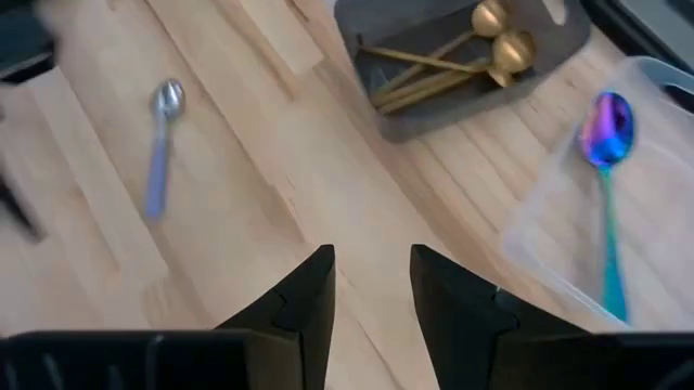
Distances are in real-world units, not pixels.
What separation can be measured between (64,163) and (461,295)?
0.494 metres

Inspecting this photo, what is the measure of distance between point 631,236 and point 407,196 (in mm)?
216

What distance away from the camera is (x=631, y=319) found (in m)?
0.321

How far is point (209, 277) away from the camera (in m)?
0.368

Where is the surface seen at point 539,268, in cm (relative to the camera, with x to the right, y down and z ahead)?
(18.8, 6.9, 33.7)

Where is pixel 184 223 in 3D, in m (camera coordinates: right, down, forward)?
(-0.173, 0.030, 0.383)

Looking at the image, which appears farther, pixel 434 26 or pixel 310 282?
pixel 434 26

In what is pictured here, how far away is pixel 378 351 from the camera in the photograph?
0.337 meters

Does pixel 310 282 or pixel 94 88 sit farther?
pixel 94 88

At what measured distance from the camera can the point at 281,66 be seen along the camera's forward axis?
1.337 feet

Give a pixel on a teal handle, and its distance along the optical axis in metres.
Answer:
(607, 195), 0.338 metres

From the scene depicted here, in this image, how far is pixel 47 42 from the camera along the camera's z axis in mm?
196

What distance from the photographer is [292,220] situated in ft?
1.217

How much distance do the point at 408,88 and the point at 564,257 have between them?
0.230 m

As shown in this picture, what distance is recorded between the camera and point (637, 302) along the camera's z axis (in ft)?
1.060

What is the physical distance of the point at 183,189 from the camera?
1.280 ft

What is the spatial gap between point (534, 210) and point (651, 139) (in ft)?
0.455

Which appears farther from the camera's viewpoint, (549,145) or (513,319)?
(549,145)
